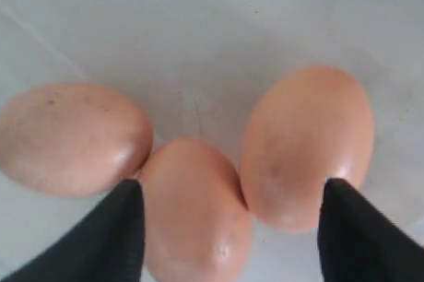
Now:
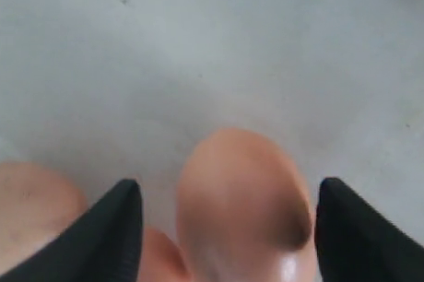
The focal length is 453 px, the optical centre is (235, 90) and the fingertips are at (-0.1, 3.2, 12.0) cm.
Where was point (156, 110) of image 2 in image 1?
[220, 46]
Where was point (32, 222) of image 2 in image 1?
[107, 133]
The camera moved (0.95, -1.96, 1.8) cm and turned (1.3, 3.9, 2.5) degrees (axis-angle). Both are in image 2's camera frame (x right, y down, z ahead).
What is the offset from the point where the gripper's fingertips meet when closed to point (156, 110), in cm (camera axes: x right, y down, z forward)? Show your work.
Same point in image 1: (220, 46)
Lens distortion: small
Corrected for the turn = (220, 46) rotated by (-1.3, -3.9, -2.5) degrees = (187, 58)
Shift in y = 58 − 110 = -52 px
Pixels from centre = 58 − 90 = -32 px
Depth = (focal length × move down − pixels from centre × move ahead) / shift = (453 × (-1.96) − (-32) × 1.8) / (-52) = (-887.88 − (-57.6)) / (-52) = -830.28 / (-52) = 16.0 cm
Right of the camera = (x − centre x) × depth / focal length = (156 − 235) × 16.0 / 453 = -2.8 cm
Down from the camera = (y − centre y) × depth / focal length = (110 − 90) × 16.0 / 453 = 0.7 cm
From the fingertips = (right, down, depth) − fingertips = (-2.8, 0.7, 16.0) − (-0.1, 3.2, 12.0) = (-2.7, -2.5, 4.0) cm
If I closed now, would that point be between the fingertips? no
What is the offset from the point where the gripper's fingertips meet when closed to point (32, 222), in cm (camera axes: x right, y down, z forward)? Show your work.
Same point in image 1: (107, 133)
Lens distortion: small
Corrected for the turn = (107, 133) rotated by (-1.3, -3.9, -2.5) degrees = (75, 151)
Shift in y = 151 − 222 = -71 px
Pixels from centre = 151 − 90 = 61 px
Depth = (focal length × move down − pixels from centre × move ahead) / shift = (453 × (-1.96) − 61 × 1.8) / (-71) = (-887.88 − 109.8) / (-71) = -997.68 / (-71) = 14.1 cm
Right of the camera = (x − centre x) × depth / focal length = (32 − 235) × 14.1 / 453 = -6.3 cm
Down from the camera = (y − centre y) × depth / focal length = (222 − 90) × 14.1 / 453 = 4.1 cm
From the fingertips = (right, down, depth) − fingertips = (-6.3, 4.1, 14.1) − (-0.1, 3.2, 12.0) = (-6.2, 0.9, 2.1) cm
If I closed now, would that point be between the fingertips? no
